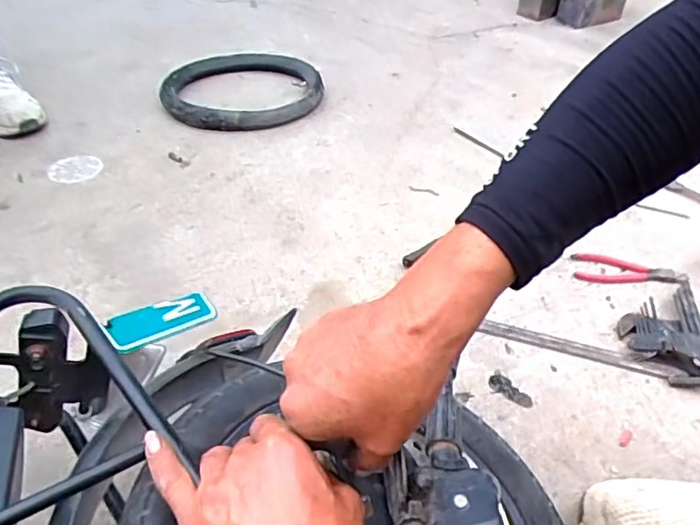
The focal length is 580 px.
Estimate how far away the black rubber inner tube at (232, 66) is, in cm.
115.2
